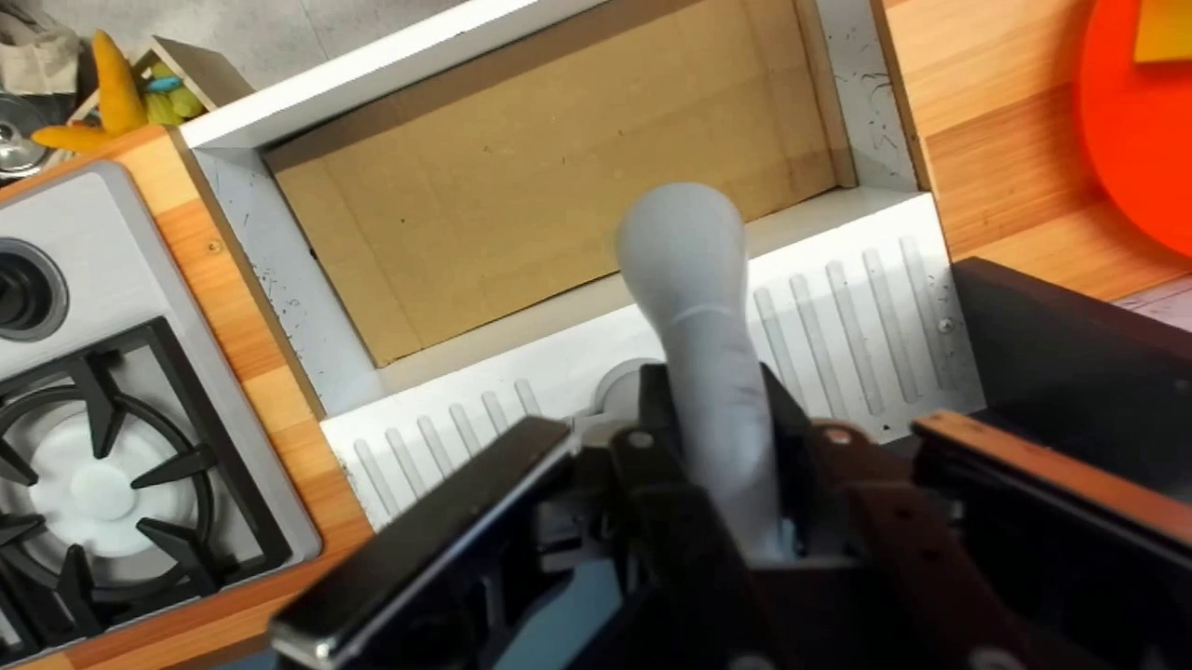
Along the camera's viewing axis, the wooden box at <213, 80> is 29.8 inches out.
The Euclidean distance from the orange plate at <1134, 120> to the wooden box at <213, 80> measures 32.5 inches.
